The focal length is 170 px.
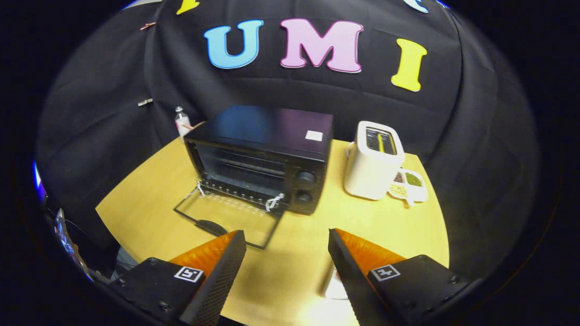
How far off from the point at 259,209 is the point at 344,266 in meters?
0.341

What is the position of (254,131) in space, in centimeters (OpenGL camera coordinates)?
(-7.8, 8.1, -37.0)

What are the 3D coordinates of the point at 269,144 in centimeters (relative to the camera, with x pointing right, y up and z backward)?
(-3.9, 3.9, -32.3)

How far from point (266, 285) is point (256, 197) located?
9.26 inches

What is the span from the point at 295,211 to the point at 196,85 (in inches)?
36.23

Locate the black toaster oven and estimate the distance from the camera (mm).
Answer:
[265,151], 308 mm

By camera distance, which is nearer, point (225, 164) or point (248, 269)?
point (248, 269)

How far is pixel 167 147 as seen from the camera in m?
0.683

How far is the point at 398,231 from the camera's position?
339 mm

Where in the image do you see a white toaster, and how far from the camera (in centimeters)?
(373,161), 36.9 centimeters

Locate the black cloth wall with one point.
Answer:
(101,98)

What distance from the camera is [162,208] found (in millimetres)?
399

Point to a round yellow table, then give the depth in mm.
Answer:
[154,203], 408 mm

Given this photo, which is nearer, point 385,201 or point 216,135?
point 216,135

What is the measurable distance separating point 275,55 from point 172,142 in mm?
692

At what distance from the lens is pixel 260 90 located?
77.7cm

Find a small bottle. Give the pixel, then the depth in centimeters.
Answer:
(181,122), 60.8 centimeters

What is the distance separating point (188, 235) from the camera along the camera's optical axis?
1.104 feet

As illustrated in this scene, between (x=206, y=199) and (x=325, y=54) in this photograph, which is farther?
(x=325, y=54)

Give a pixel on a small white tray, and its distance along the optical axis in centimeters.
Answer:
[410,183], 45.1 centimeters

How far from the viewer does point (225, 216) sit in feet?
1.278

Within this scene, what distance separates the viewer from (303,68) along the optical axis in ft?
2.170

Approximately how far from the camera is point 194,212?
15.50 inches
